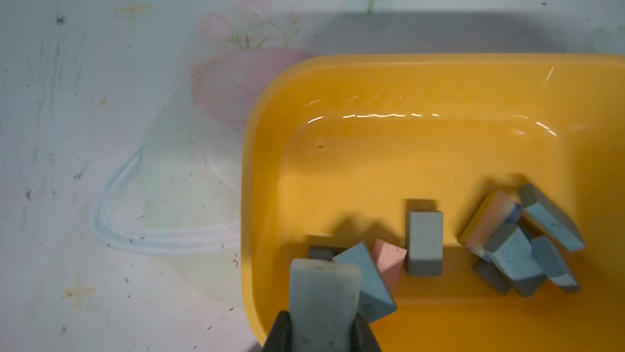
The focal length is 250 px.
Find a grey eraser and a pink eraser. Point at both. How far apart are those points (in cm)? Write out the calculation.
Grey eraser: pixel (423, 221), depth ≈ 18.1 cm
Pink eraser: pixel (388, 255), depth ≈ 17.6 cm
Gap across the image ≈ 3.4 cm
Depth gap = 18.1 - 17.6 = 0.5 cm
Distance = sqrt(gap across the image^2 + depth gap^2) = sqrt(3.4^2 + 0.5^2) = 3.4 cm
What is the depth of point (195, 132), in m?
0.200
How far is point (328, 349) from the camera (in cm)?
8.3
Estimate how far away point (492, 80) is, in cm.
15.1
